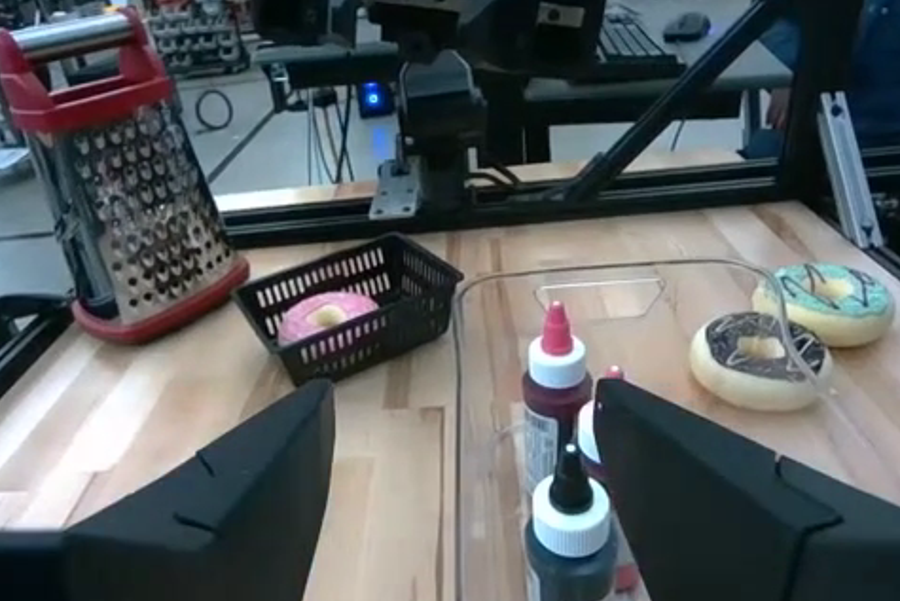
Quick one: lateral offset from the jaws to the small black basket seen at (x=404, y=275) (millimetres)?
19 millimetres to the left
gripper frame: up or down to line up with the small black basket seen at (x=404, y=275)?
down
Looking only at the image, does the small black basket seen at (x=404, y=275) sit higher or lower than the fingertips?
higher
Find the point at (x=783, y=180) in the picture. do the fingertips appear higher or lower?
lower
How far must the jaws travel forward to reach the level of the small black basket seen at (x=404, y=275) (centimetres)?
around 41.9 centimetres
